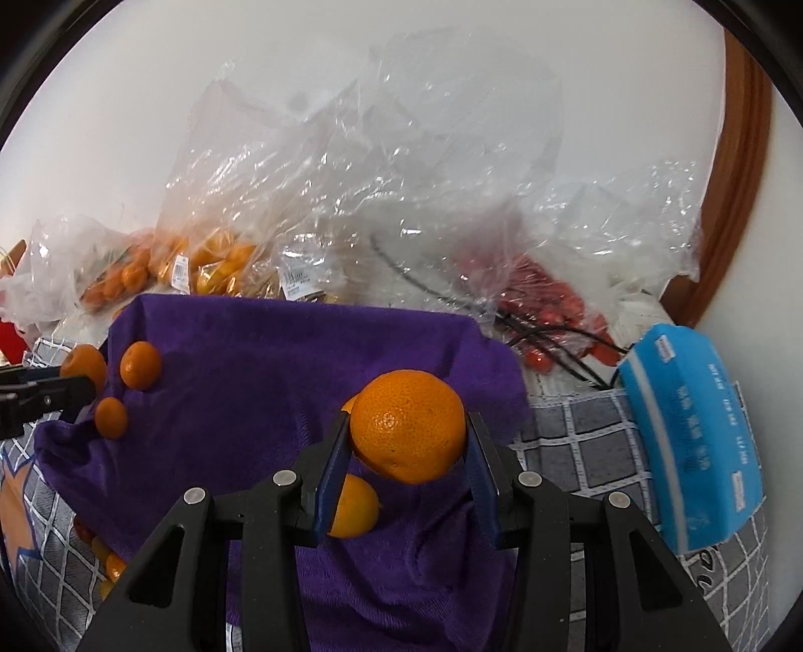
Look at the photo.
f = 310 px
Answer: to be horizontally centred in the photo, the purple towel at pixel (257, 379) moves right.
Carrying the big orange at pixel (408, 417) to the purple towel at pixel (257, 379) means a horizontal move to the left in the frame.
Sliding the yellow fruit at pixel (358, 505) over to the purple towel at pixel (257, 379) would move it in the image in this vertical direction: up.
